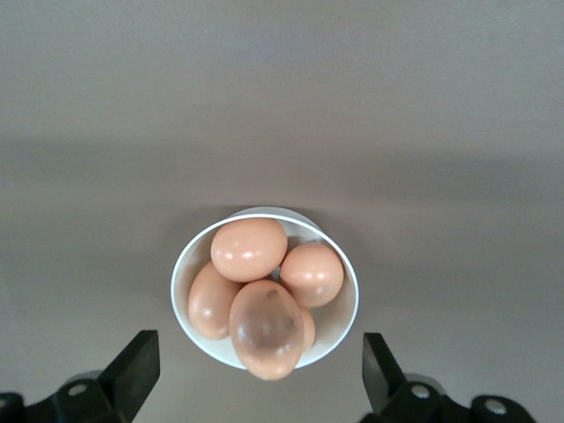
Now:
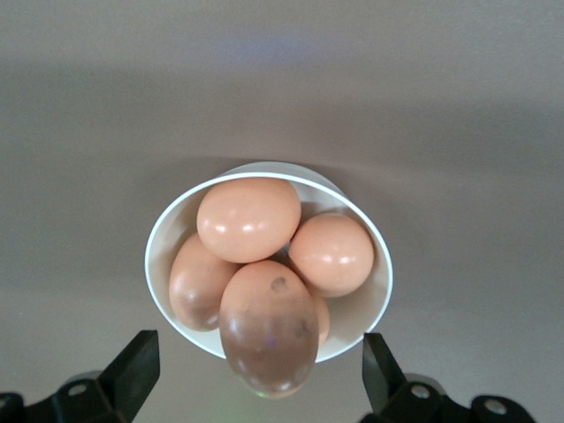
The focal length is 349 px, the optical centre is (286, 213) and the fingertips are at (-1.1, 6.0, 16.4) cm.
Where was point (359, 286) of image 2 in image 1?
[336, 299]
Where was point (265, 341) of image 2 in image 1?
[263, 335]
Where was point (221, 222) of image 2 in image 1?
[229, 251]
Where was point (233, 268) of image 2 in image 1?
[238, 287]
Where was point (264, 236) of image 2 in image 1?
[260, 261]
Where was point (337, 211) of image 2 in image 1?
[315, 241]
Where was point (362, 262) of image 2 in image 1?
[334, 277]
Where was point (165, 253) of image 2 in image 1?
[185, 280]
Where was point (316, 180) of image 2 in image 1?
[298, 218]
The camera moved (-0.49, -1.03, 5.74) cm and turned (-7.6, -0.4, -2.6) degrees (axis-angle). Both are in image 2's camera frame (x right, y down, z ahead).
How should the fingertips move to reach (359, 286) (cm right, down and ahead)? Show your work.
Match in image 1: (336, 299)
Lens distortion: small
With the camera's turn undone = (336, 299) rotated by (7.6, 0.4, 2.6) degrees = (334, 253)
Parallax in y = 253 - 286 = -33 px
Pixels from centre = 253 - 213 = 40 px
Depth = (focal length * move down - pixels from centre * move ahead) / parallax = (349 * (-1.03) - 40 * 5.74) / (-33) = (-359.47 - 229.6) / (-33) = -589.07 / (-33) = 17.9 cm
Right of the camera = (x - centre x) * depth / focal length = (359 - 286) * 17.9 / 349 = 3.7 cm
Down from the camera = (y - centre y) * depth / focal length = (286 - 213) * 17.9 / 349 = 3.7 cm
Offset = (right, down, depth) - fingertips = (3.7, 3.7, 17.9) - (-1.1, 6.0, 16.4) = (4.8, -2.3, 1.5) cm
If I closed now, would that point be between the fingertips? no
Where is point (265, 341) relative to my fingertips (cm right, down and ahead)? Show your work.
Match in image 1: (263, 335)
Lens distortion: small
With the camera's turn undone = (263, 335) rotated by (7.6, 0.4, 2.6) degrees = (262, 284)
Parallax in y = 284 - 341 = -57 px
Pixels from centre = 284 - 213 = 71 px
Depth = (focal length * move down - pixels from centre * move ahead) / parallax = (349 * (-1.03) - 71 * 5.74) / (-57) = (-359.47 - 407.54) / (-57) = -767.01 / (-57) = 13.5 cm
Right of the camera = (x - centre x) * depth / focal length = (265 - 286) * 13.5 / 349 = -0.8 cm
Down from the camera = (y - centre y) * depth / focal length = (341 - 213) * 13.5 / 349 = 5.0 cm
Offset = (right, down, depth) - fingertips = (-0.8, 5.0, 13.5) - (-1.1, 6.0, 16.4) = (0.3, -1.0, -2.9) cm
If I closed now, would that point be between the fingertips? maybe
